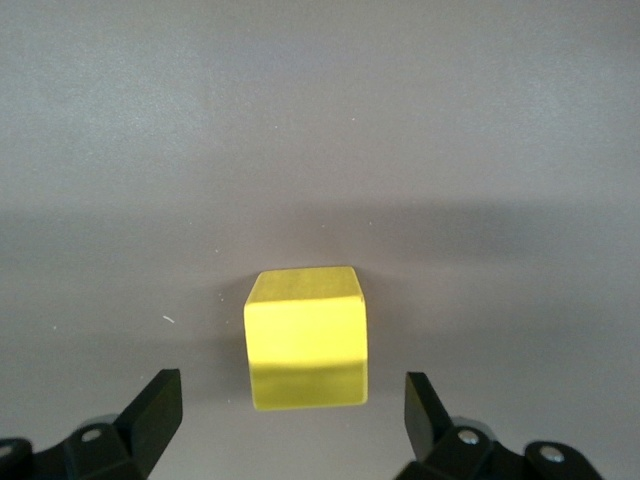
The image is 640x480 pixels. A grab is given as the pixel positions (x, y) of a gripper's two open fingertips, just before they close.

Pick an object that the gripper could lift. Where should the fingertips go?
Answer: [[235, 332], [382, 321]]

